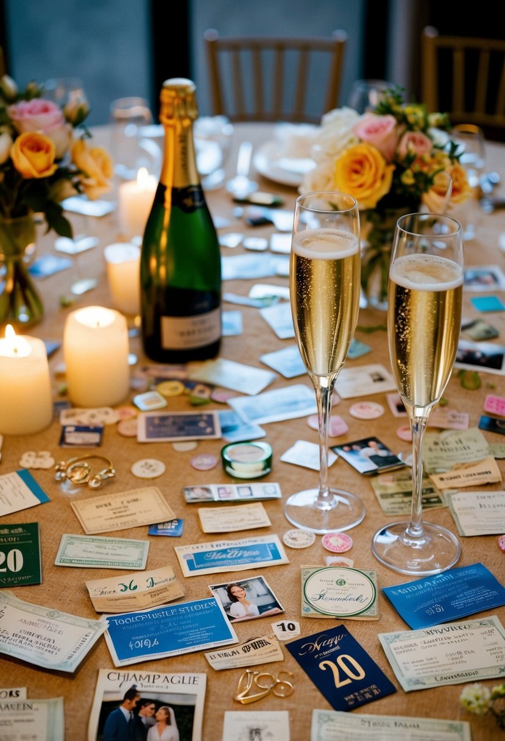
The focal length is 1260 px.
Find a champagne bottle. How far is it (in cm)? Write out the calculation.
Pixel: (181, 244)
Edge pixels: (178, 78), (181, 360)
Span in pixels = sqrt((181 - 178)^2 + (360 - 78)^2) = 282 px
Actual span ≈ 27.2 cm
Distance = focal length * actual span / span in pixels = 1260 * 27.2 / 282 = 121.5 cm
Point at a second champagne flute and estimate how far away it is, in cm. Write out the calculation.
Pixel: (326, 333)
Edge pixels: (323, 532), (329, 191)
Span in pixels = sqrt((329 - 323)^2 + (532 - 191)^2) = 341 px
Actual span ≈ 25.5 cm
Distance = focal length * actual span / span in pixels = 1260 * 25.5 / 341 = 94.2 cm
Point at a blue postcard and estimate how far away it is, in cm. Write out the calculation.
Pixel: (167, 631)
Edge pixels: (106, 642), (228, 621)
Span in pixels = sqrt((228 - 106)^2 + (642 - 621)^2) = 124 px
Actual span ≈ 8.8 cm
Distance = focal length * actual span / span in pixels = 1260 * 8.8 / 124 = 89.4 cm
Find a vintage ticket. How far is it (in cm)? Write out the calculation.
Pixel: (230, 556)
Edge pixels: (178, 559), (284, 549)
Span in pixels = sqrt((284 - 178)^2 + (559 - 549)^2) = 106 px
Actual span ≈ 8.1 cm
Distance = focal length * actual span / span in pixels = 1260 * 8.1 / 106 = 96.3 cm
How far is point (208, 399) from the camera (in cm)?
116.9
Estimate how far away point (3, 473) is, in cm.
105.9
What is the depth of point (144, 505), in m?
1.019
